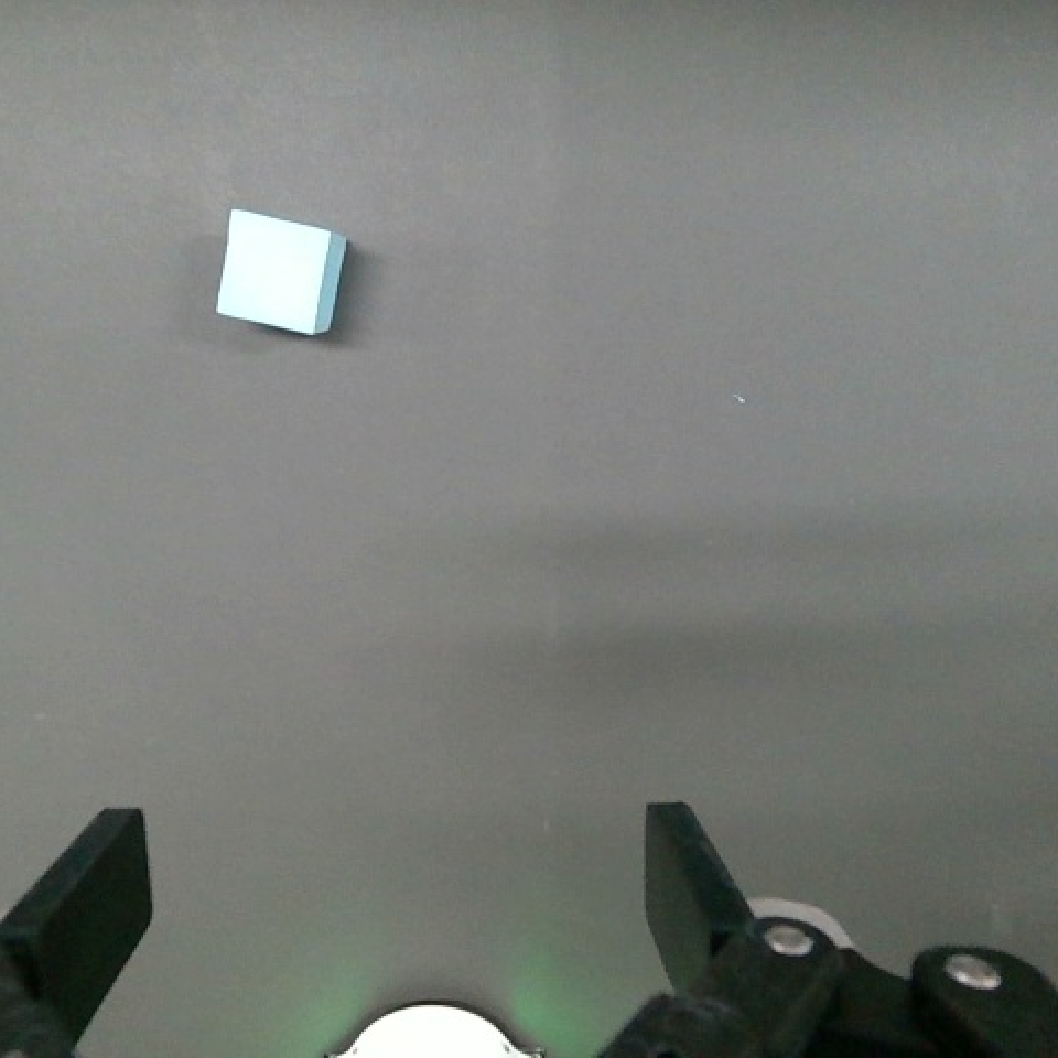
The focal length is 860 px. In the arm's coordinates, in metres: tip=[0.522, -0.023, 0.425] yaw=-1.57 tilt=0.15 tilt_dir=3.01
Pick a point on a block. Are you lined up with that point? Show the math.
Block: at (283, 263)
Spot straight below the gripper: (450, 483)
Gap right in the image ≈ -0.089 m
Gap up in the image ≈ 0.140 m
Image right, in the arm's axes = (cos(yaw), sin(yaw)) = (cos(-1.57), sin(-1.57)) = (0.001, -1.000)
Image up, in the arm's axes = (-sin(yaw), cos(yaw)) = (1.000, 0.001)
Move = gap right × image right + gap up × image up = -0.089 × (0.001, -1.000) + 0.140 × (1.000, 0.001) = (0.140, 0.089) m
Target = tip + move = (0.522, -0.023) + (0.140, 0.089) = (0.662, 0.066) m
Length of the move = √(0.140² + 0.089²) = 0.166 m
Lined up (within 0.02 m)? 0.166 ≥ 0.02, so no
